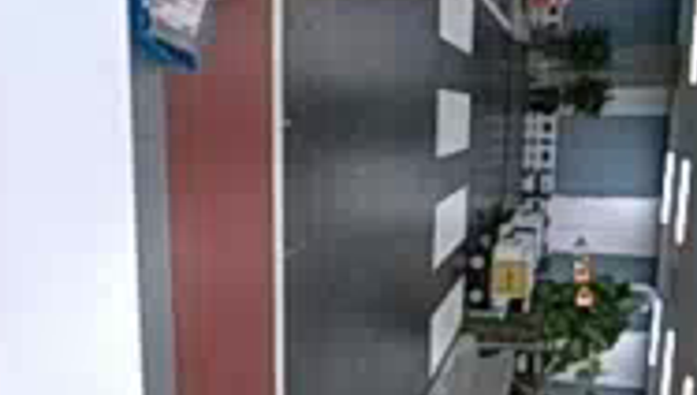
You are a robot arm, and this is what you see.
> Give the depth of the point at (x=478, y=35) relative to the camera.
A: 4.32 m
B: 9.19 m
B
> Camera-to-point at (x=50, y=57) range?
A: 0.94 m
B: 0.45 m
B
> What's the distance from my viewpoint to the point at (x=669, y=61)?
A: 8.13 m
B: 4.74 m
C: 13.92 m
C
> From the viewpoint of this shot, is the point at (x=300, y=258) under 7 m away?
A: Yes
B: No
A
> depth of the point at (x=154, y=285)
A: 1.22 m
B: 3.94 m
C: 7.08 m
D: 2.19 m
D
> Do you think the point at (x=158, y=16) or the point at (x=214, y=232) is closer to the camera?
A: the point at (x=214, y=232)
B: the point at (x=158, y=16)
B
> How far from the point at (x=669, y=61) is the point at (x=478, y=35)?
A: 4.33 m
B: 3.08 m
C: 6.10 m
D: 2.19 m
C
